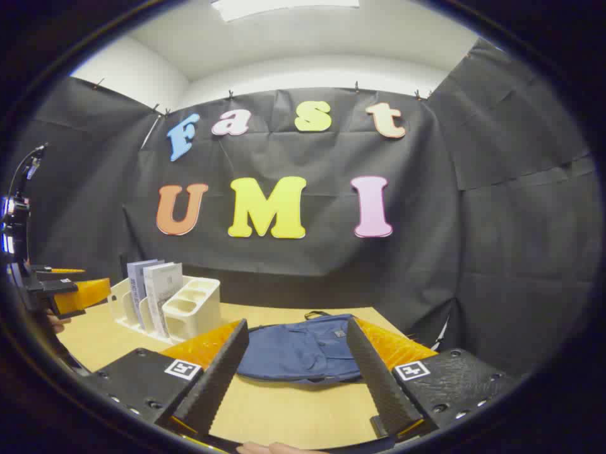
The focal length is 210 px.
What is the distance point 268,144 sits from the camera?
97.4 centimetres

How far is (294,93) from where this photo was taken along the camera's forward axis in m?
1.03

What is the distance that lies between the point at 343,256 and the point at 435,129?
3.108ft

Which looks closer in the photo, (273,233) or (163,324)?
(163,324)

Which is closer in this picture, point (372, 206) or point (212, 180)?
point (372, 206)

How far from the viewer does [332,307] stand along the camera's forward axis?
2.843 feet

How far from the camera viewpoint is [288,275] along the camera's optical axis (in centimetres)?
85.4

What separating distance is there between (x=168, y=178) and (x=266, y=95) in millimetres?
808

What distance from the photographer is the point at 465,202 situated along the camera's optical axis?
741 mm

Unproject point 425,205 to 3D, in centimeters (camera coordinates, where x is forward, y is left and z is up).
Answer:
(83.2, -55.7, 12.3)

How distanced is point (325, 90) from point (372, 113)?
34.8 cm

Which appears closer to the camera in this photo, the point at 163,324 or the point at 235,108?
the point at 163,324

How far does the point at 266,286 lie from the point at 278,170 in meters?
0.60

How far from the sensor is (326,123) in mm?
984

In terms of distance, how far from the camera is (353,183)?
877 mm

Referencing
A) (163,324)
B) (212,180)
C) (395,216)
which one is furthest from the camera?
(212,180)

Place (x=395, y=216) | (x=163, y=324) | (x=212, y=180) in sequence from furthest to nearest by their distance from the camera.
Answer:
(x=212, y=180), (x=395, y=216), (x=163, y=324)

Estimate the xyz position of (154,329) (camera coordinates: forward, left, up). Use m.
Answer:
(0.413, 0.436, -0.326)

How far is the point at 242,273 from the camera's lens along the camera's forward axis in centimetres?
86.5

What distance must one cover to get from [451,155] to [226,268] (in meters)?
1.28

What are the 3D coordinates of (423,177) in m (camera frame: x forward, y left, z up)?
(0.847, -0.573, 0.281)

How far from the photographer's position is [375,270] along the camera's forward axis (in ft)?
2.79

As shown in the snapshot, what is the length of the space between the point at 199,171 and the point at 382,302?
1.18 meters
